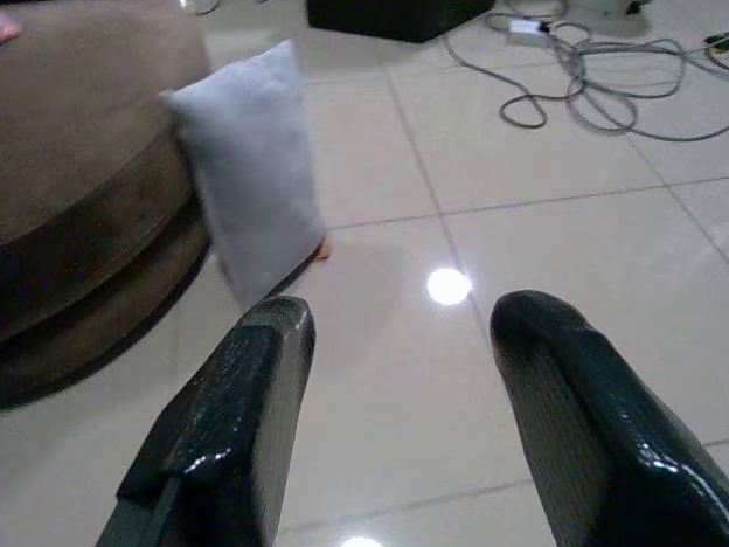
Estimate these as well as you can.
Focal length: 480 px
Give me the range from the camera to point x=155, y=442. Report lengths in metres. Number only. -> 0.061
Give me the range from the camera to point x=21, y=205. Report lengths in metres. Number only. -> 0.562
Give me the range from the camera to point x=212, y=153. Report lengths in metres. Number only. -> 0.708
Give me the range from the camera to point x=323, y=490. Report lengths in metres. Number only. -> 0.719
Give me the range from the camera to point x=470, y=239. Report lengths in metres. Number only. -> 1.003
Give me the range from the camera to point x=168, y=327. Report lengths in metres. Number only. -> 0.882
